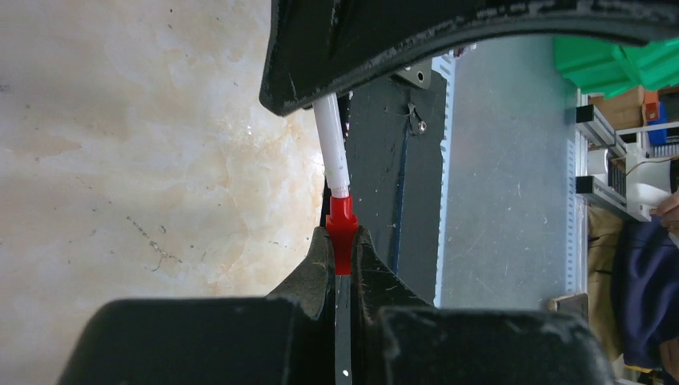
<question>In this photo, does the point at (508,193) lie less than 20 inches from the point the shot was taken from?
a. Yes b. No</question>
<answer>a.</answer>
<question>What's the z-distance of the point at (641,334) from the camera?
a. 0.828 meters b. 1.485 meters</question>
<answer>a.</answer>
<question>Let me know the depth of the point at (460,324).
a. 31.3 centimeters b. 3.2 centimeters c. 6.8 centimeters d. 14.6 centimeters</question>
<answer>b.</answer>
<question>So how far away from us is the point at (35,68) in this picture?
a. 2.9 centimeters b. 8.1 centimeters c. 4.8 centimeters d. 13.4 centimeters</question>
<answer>d.</answer>
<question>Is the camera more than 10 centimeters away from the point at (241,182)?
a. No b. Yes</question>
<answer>b.</answer>
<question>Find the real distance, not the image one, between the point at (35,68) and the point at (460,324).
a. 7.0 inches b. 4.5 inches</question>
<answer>a.</answer>
